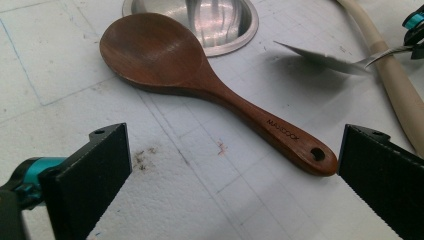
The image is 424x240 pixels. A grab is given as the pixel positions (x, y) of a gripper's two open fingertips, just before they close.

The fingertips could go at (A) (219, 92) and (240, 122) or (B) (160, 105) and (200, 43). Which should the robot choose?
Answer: B

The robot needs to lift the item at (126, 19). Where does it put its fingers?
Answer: [[199, 127], [243, 81]]

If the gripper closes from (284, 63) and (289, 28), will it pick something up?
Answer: No

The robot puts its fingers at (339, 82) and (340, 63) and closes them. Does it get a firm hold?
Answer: Yes

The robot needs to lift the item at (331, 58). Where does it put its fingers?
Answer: [[320, 87], [331, 52]]

